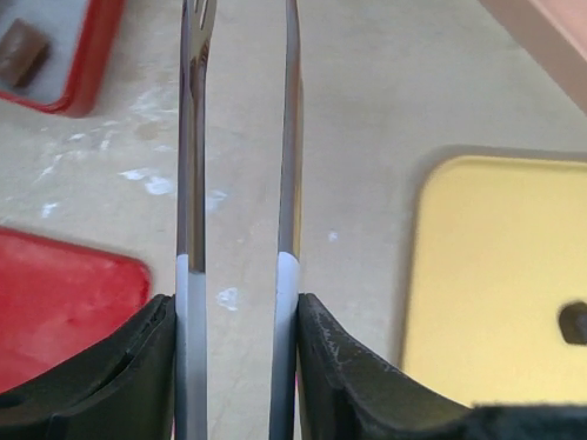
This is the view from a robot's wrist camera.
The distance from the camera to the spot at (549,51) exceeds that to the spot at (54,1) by 5.2 centimeters.
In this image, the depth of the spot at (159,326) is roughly 11.1 centimeters.
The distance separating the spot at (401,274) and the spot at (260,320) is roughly 10.7 centimeters.
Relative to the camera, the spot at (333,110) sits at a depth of 34.4 centimeters.
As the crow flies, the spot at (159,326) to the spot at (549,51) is 33.7 centimeters.
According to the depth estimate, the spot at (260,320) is 35.8 centimeters from the camera.
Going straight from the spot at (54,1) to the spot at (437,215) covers 28.6 centimeters.
